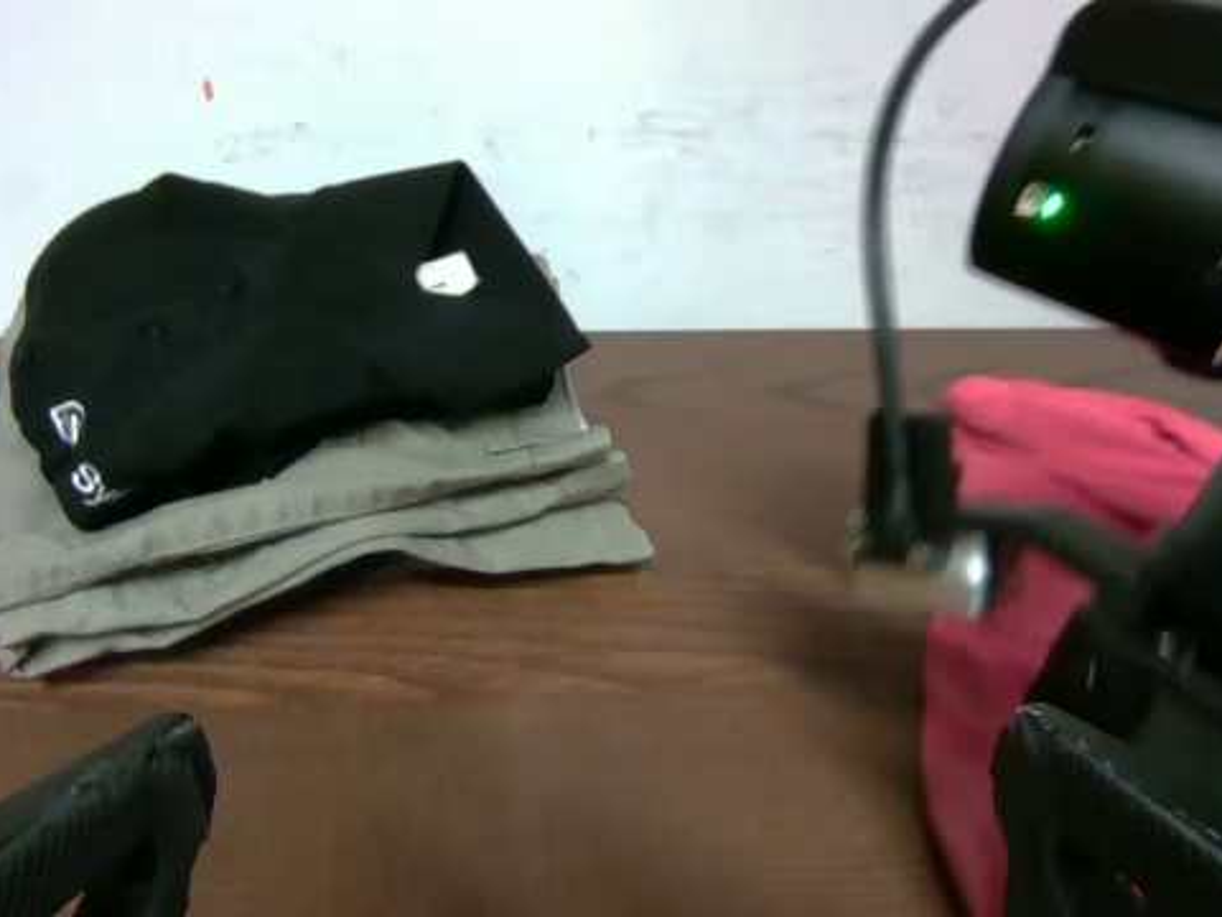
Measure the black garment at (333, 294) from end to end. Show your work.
True size ≈ 22.8 cm
Edges: (11, 386), (518, 242)
Apparent size = sqrt((518 - 11)^2 + (386 - 242)^2) = 527 px
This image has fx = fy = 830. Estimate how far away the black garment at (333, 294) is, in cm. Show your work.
Distance from the camera = focal length * true size / apparent size = 830 * 22.8 / 527 = 35.9 cm
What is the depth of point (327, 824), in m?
0.27
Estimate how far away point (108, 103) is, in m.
0.52
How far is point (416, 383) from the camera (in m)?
0.35
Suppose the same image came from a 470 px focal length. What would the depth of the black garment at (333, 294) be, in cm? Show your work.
Distance from the camera = focal length * true size / apparent size = 470 * 22.8 / 527 = 20.3 cm
